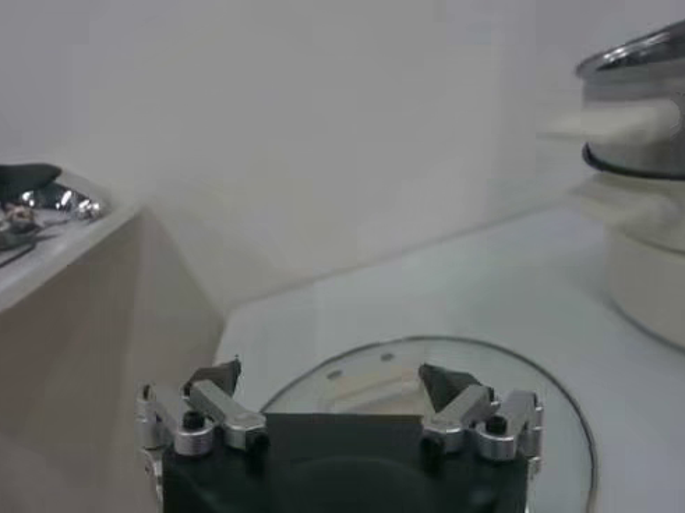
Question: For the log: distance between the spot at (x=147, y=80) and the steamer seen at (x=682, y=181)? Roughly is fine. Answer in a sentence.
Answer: The segment joining the spot at (x=147, y=80) and the steamer seen at (x=682, y=181) has a length of 595 mm.

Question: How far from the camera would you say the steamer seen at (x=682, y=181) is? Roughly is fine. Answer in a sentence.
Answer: Measured from the camera, the steamer seen at (x=682, y=181) is 298 mm away.

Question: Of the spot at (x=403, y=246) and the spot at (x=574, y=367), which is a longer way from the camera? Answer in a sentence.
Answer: Between the spot at (x=403, y=246) and the spot at (x=574, y=367), the one lying at greater depth is the spot at (x=403, y=246).

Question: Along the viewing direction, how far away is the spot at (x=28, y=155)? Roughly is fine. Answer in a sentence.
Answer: Along the camera's viewing axis, the spot at (x=28, y=155) is 622 mm out.

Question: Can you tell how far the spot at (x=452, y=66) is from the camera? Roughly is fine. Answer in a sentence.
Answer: The estimated depth of the spot at (x=452, y=66) from the camera is 620 mm.

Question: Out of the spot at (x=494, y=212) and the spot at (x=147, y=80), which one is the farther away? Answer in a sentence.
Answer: Of the two, the spot at (x=494, y=212) and the spot at (x=147, y=80), the farther is the spot at (x=494, y=212).

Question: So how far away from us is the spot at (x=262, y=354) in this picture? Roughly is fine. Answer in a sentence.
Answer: The distance between the lens and the spot at (x=262, y=354) is 546 mm.

